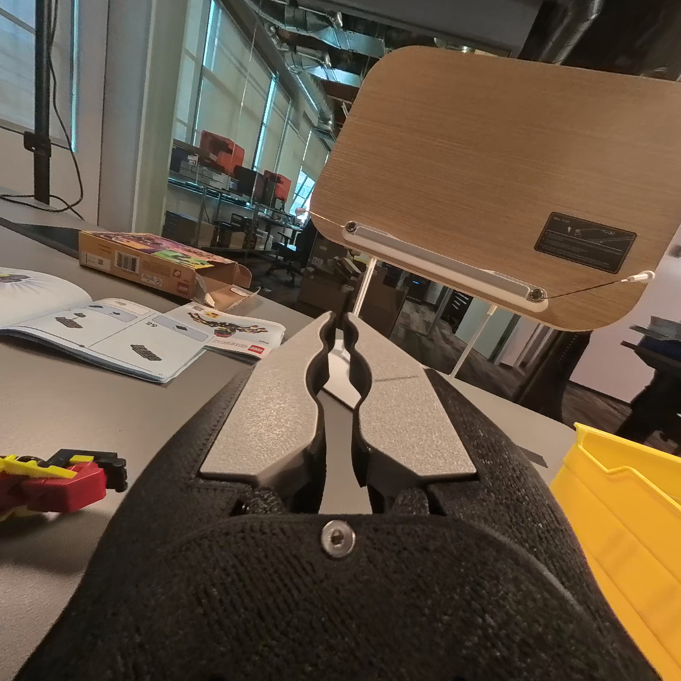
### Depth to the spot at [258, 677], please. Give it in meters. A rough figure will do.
0.04 meters.

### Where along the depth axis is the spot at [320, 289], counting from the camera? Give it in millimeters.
2878 millimeters.

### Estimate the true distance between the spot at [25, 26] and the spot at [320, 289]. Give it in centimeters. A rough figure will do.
283 centimeters.

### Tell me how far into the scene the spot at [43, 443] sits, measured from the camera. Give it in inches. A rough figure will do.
6 inches.

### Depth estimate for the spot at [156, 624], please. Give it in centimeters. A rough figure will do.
4 centimeters.

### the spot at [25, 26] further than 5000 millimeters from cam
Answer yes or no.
No.

